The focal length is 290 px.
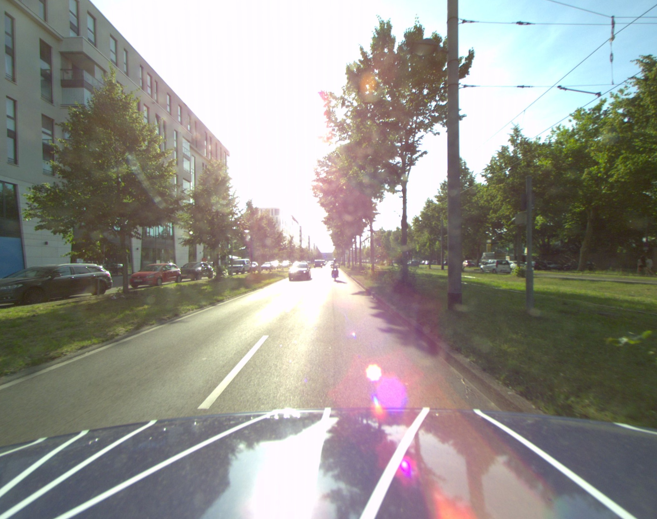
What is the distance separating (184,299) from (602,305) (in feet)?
50.8

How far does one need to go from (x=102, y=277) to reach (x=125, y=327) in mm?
7893

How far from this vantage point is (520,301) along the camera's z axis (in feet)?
35.1

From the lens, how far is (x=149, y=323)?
7.86 meters

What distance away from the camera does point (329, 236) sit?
42.7 meters

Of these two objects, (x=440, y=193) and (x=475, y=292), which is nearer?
(x=475, y=292)

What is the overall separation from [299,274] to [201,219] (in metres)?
8.67

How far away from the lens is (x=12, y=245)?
787 inches

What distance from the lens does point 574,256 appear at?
47108 millimetres

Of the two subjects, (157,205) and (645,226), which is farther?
(645,226)

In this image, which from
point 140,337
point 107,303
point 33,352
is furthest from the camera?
point 107,303

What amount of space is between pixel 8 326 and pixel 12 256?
18790mm

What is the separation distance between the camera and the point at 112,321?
8.05 m

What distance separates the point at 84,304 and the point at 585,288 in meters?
22.5

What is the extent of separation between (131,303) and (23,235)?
56.4 ft

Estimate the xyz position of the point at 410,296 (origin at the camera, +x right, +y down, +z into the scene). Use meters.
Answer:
(3.19, 1.44, 11.32)

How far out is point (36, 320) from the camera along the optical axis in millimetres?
7997

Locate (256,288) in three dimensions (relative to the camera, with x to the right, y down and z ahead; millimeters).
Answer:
(-4430, 1798, 17783)

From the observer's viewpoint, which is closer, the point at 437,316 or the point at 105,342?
the point at 105,342

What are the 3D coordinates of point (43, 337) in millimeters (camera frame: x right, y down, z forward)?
(-6252, 1719, 6340)

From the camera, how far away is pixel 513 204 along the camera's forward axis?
69.1 ft

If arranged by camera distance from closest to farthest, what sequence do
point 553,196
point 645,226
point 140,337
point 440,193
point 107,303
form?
point 140,337
point 107,303
point 553,196
point 440,193
point 645,226

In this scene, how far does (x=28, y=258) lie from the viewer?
2084 centimetres
